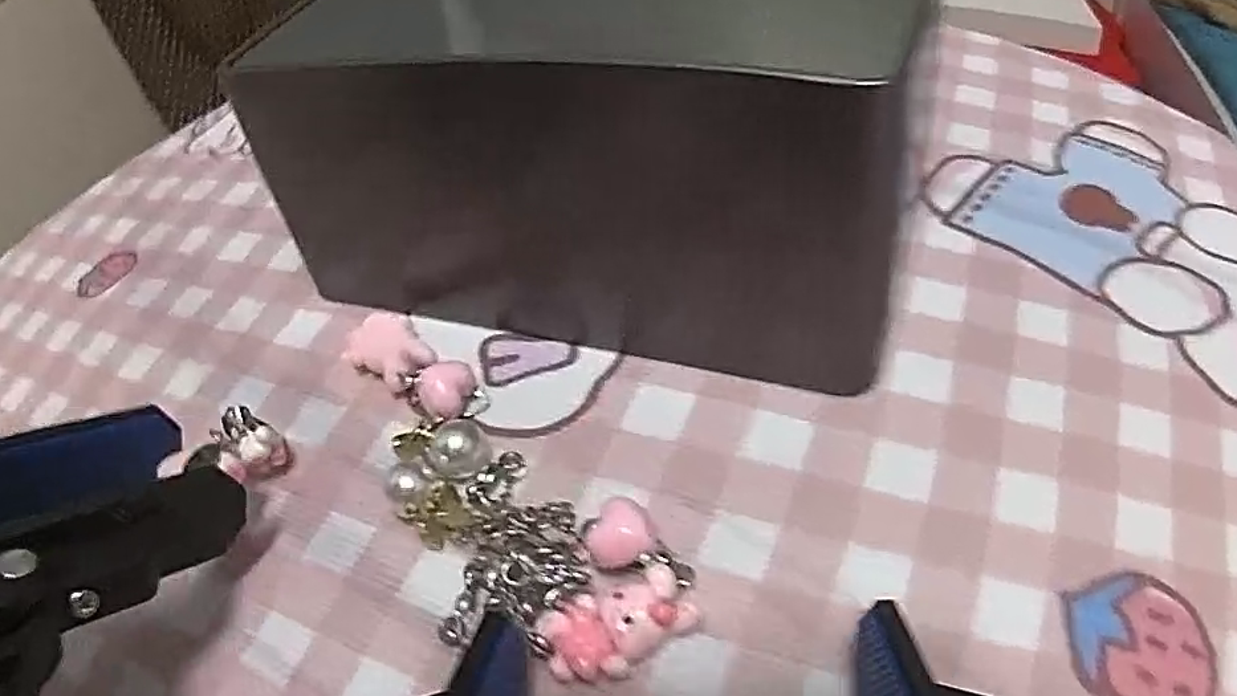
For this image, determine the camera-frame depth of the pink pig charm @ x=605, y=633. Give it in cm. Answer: about 13.1cm
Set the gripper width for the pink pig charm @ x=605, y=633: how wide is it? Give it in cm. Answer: about 1.3cm
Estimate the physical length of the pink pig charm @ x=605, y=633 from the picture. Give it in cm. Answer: about 2.5cm
